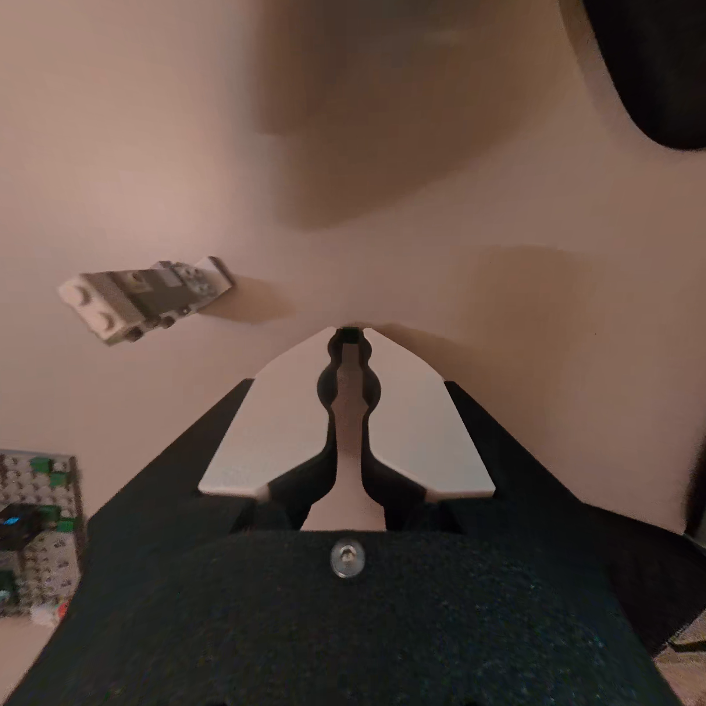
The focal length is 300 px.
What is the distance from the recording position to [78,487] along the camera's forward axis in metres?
0.170

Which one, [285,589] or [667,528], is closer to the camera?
[285,589]

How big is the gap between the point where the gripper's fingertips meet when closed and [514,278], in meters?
0.086

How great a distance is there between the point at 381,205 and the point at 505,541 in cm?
13.0

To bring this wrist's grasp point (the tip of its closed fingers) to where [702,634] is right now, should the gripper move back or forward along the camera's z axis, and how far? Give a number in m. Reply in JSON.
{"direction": "forward", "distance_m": 1.162}

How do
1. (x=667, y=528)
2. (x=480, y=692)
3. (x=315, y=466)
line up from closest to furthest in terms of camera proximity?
(x=480, y=692) → (x=315, y=466) → (x=667, y=528)

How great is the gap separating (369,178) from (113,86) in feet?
0.347

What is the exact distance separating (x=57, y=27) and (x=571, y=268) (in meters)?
0.235

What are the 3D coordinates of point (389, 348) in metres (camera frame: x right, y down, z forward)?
(0.014, -0.002, 0.111)

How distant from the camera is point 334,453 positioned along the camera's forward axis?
0.259ft

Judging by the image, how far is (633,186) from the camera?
0.446 ft

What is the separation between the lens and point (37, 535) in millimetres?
167

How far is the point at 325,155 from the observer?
0.127 metres

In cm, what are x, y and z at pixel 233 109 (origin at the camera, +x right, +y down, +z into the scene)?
(-4.9, -9.9, 12.0)

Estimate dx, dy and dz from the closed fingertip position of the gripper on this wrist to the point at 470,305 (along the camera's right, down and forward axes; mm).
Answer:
(61, -15, 6)

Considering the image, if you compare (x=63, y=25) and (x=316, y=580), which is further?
(x=63, y=25)

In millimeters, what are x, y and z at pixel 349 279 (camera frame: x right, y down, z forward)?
(-2, -36, 143)

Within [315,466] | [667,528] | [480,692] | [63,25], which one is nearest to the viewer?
[480,692]

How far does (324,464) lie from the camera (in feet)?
0.229

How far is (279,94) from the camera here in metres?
0.120

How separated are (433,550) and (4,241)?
20.3cm

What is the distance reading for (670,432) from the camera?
179 millimetres

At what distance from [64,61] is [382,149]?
0.126m

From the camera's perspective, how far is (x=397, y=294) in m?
0.147

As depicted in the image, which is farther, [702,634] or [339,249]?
[702,634]

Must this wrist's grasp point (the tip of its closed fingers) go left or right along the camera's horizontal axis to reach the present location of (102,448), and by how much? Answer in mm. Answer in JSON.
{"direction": "left", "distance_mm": 137}

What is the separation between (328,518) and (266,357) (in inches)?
4.40
